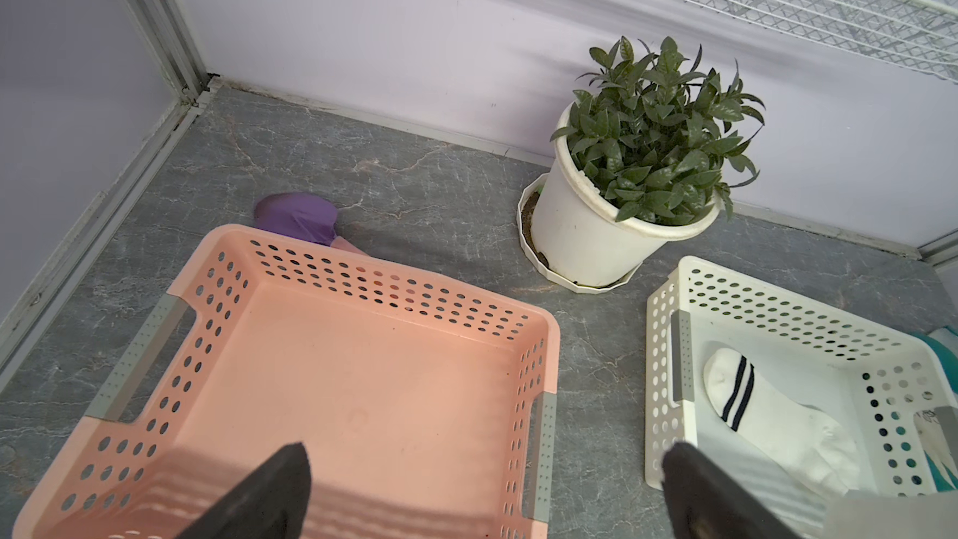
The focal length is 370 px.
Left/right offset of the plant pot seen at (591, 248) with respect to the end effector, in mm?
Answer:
Probably 113 mm right.
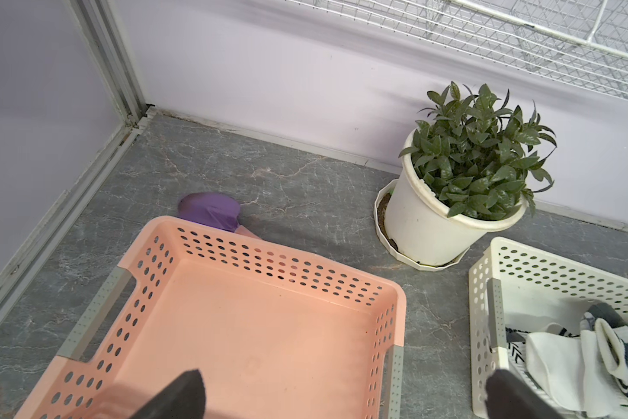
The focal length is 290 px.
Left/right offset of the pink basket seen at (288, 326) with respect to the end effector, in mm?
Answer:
Probably 64 mm left.
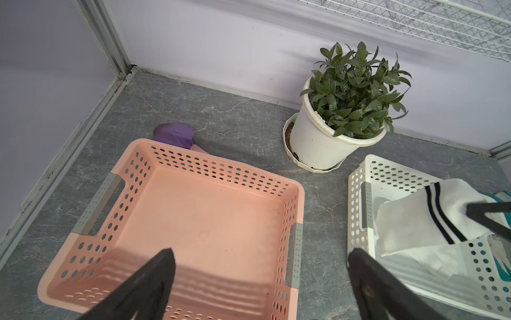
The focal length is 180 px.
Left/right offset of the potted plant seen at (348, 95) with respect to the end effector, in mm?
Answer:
Probably 162 mm right.
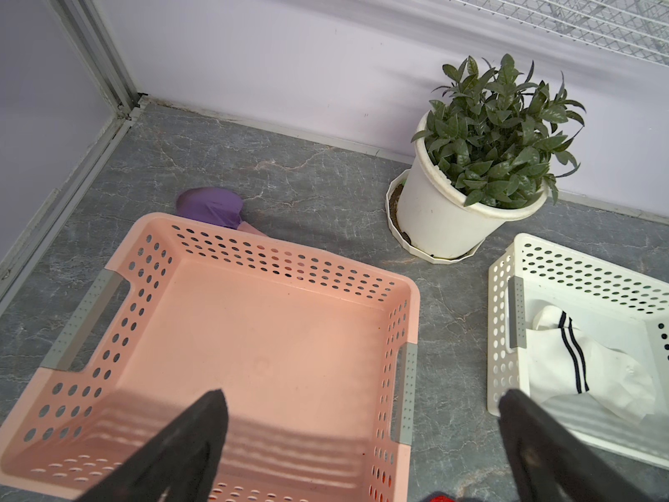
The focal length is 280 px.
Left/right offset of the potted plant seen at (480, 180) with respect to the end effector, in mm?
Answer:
Probably 131 mm right.
